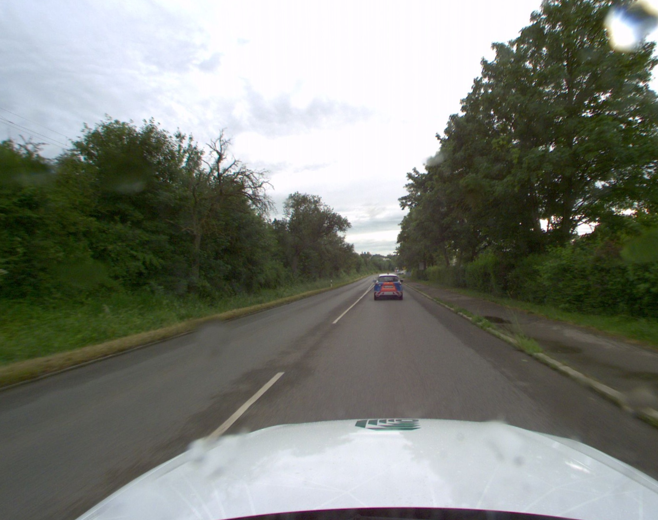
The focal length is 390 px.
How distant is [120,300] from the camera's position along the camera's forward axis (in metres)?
15.4

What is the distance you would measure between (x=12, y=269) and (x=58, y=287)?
1.34 metres

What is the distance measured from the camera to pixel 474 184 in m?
15.2

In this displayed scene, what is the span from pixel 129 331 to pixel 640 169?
21509 millimetres

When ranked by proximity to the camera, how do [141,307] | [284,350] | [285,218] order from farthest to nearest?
[285,218] → [141,307] → [284,350]

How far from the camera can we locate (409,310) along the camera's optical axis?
15585 mm

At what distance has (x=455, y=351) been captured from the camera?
719 centimetres

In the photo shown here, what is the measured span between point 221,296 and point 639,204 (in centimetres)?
2167

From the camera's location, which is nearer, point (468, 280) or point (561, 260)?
point (561, 260)

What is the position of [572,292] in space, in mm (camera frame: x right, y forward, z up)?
(7921, 11590, -1036)

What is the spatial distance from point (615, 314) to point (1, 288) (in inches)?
700

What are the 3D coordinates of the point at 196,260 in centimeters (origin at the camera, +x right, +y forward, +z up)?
(-685, 2193, -3)

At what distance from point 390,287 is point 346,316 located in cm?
832

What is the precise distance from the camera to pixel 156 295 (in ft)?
58.8

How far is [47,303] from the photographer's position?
13768mm

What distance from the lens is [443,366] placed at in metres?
6.13

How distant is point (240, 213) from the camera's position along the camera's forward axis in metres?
25.3

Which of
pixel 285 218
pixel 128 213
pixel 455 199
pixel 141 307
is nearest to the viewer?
pixel 141 307

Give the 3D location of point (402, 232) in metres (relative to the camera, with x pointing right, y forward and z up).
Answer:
(13.05, 65.79, 4.58)

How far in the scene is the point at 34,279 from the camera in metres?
13.5

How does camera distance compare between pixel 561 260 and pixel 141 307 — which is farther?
pixel 141 307

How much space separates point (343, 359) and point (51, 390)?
4427mm

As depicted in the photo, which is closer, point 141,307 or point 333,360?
point 333,360
